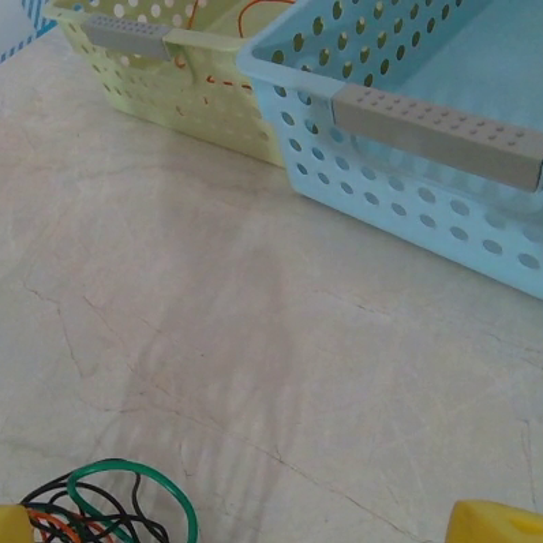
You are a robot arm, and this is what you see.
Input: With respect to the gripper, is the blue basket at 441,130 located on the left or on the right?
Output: right
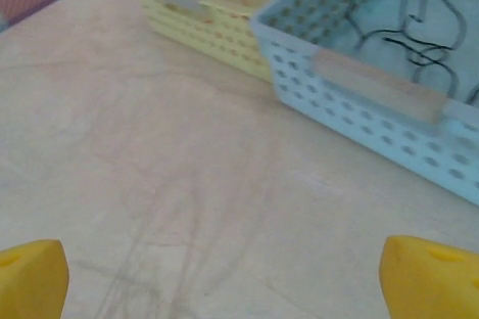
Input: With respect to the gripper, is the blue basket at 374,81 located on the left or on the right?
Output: right
